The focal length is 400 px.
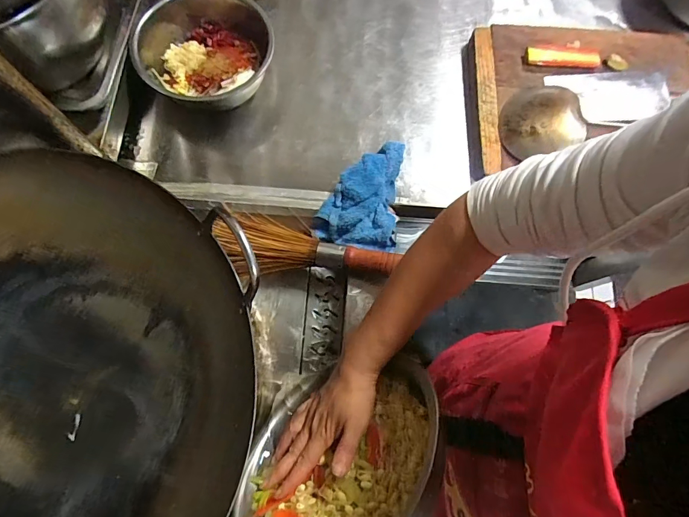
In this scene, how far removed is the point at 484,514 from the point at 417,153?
1.644ft

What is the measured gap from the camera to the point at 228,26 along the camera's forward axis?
669mm

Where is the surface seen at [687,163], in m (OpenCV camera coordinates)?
(0.178, -0.049, 0.206)

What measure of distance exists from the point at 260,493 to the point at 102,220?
1.223 ft

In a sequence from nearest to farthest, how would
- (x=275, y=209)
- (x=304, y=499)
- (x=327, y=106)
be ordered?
(x=304, y=499), (x=275, y=209), (x=327, y=106)

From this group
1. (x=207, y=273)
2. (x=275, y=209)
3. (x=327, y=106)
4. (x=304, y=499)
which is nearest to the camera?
(x=304, y=499)

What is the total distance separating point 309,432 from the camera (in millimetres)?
434

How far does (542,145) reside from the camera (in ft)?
1.970

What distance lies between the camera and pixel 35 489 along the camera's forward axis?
1.441ft

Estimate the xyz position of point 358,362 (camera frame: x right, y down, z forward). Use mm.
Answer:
(15, 113, 428)

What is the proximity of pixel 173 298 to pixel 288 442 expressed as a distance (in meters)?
0.223

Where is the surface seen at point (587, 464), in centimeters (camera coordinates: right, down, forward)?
(11.1, 9.4, 18.0)

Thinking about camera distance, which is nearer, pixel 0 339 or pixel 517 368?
pixel 517 368

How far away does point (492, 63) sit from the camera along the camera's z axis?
667mm

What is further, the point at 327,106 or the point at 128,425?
the point at 327,106

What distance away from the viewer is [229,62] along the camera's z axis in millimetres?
616

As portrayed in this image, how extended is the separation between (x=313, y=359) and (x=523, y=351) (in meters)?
0.288

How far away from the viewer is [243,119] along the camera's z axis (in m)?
0.655

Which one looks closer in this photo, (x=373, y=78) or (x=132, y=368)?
(x=132, y=368)

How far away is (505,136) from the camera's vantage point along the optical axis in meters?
0.606

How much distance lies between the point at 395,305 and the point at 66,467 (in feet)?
1.362

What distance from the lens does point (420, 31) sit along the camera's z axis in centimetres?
71.4

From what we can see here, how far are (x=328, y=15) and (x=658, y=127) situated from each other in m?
0.608
